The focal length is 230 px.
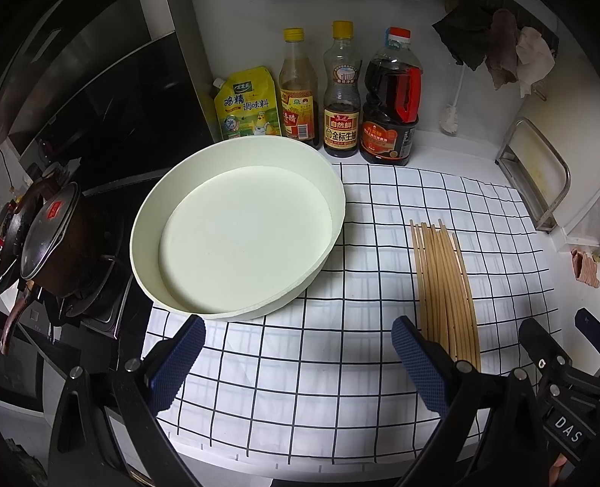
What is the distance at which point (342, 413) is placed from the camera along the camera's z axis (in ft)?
0.655

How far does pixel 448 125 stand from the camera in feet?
1.211

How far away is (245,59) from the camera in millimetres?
321

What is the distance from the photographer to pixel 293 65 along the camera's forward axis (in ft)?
0.940

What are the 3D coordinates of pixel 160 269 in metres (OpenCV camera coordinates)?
(-0.199, 0.036, 0.287)

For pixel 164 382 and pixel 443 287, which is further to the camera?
pixel 443 287

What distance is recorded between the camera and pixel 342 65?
0.264 meters

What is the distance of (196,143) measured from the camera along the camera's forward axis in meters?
0.399

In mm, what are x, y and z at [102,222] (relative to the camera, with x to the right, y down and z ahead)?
(-363, -43, 310)

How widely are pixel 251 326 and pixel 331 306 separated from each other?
0.100 m

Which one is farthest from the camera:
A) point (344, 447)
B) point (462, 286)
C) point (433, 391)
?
point (462, 286)

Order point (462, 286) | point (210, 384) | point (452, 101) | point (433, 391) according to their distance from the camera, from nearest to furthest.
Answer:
point (433, 391) → point (210, 384) → point (462, 286) → point (452, 101)

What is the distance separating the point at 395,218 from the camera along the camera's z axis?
0.331 m

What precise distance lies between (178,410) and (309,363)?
0.179 metres

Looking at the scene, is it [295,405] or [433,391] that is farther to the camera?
[295,405]

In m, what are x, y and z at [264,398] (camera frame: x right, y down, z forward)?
(-0.040, 0.171, 0.214)

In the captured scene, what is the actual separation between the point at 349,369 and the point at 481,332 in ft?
0.633

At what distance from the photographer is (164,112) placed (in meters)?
0.329

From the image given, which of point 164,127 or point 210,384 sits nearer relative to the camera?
point 210,384

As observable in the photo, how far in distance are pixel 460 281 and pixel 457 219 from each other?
114 mm

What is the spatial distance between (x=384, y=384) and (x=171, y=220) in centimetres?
38.2

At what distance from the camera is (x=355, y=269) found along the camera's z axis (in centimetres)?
29.4

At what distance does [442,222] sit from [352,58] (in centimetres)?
29.3
